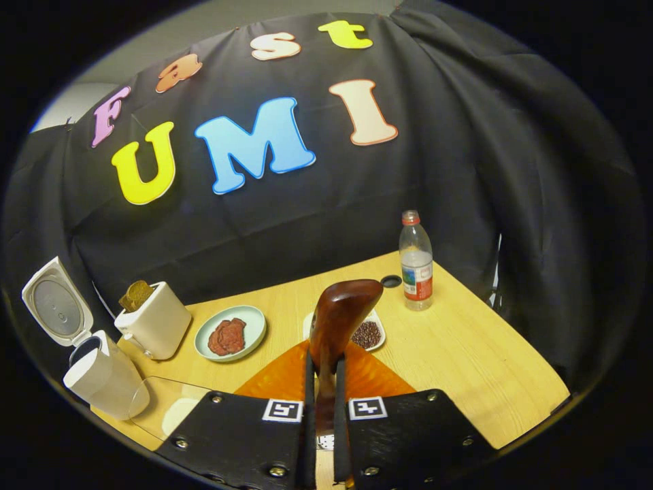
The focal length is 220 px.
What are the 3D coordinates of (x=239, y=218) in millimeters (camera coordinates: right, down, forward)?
(-288, -101, 674)

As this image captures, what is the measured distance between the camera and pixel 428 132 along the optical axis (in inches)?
22.44

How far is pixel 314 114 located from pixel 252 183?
12.82 inches

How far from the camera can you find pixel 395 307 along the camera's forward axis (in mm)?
438

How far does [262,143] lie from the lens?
0.60m

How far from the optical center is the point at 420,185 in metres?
0.67

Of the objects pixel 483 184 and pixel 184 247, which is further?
pixel 184 247

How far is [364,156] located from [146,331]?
846mm

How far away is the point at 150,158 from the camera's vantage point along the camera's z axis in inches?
21.61

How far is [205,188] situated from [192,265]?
1.087 ft

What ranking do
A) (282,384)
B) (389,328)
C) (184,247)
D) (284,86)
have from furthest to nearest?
(184,247)
(284,86)
(389,328)
(282,384)

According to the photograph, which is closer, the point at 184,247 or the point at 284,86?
the point at 284,86

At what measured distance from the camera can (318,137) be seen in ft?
2.00

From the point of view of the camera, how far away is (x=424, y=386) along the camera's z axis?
236 mm

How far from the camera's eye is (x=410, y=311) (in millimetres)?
410

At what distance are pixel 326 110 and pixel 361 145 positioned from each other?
0.585 ft

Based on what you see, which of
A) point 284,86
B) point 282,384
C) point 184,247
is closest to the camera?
point 282,384

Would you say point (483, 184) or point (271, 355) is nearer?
point (271, 355)

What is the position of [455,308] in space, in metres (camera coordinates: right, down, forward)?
(0.262, 0.145, 0.368)

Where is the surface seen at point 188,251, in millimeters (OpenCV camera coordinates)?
(-508, 25, 690)

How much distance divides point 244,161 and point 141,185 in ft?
1.45

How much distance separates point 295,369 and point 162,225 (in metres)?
0.83

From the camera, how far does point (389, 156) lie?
63.7 cm
